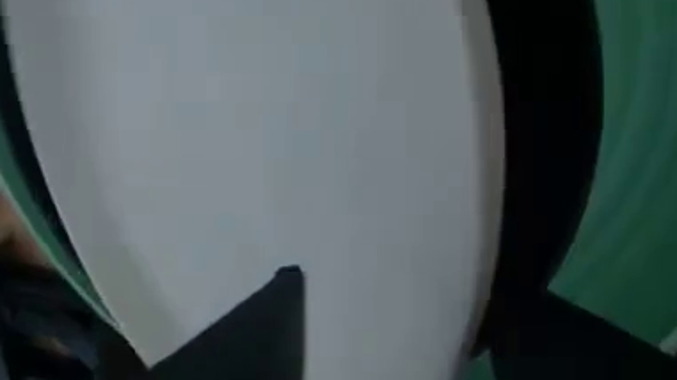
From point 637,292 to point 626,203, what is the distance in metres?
0.03

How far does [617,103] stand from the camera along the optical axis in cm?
16.1

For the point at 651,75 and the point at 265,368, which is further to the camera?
the point at 651,75

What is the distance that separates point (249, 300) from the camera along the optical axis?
8.8 centimetres

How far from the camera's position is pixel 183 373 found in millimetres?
65

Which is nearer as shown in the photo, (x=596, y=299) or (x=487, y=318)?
(x=487, y=318)

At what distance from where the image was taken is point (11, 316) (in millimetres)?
288

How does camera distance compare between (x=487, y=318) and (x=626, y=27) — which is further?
(x=626, y=27)

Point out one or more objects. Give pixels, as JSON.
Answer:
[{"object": "white plate", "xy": [244, 107]}]

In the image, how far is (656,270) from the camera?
0.16 m

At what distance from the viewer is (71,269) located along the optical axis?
0.20 meters

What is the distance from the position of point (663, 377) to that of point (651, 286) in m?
0.11

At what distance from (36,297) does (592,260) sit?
0.25 meters

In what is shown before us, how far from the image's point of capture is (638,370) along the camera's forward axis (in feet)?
0.21

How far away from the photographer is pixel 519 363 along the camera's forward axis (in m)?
0.09

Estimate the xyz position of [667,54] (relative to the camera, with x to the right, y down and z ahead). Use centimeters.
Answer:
(8.9, -3.7, 15.4)

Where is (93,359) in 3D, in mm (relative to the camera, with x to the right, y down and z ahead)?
(-117, 81, 275)

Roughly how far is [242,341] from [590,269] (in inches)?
5.30
